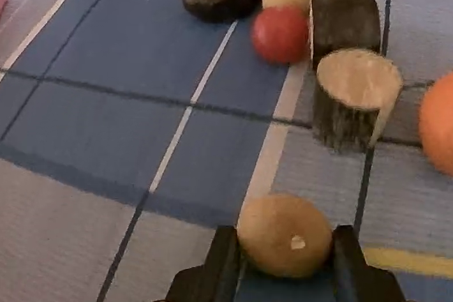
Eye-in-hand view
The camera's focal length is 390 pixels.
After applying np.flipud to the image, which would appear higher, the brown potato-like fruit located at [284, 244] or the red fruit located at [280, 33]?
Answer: the brown potato-like fruit
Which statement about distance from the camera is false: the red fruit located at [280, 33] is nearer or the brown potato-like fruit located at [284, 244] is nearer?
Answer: the red fruit is nearer
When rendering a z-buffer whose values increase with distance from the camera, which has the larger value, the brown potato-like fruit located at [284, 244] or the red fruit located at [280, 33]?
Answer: the red fruit
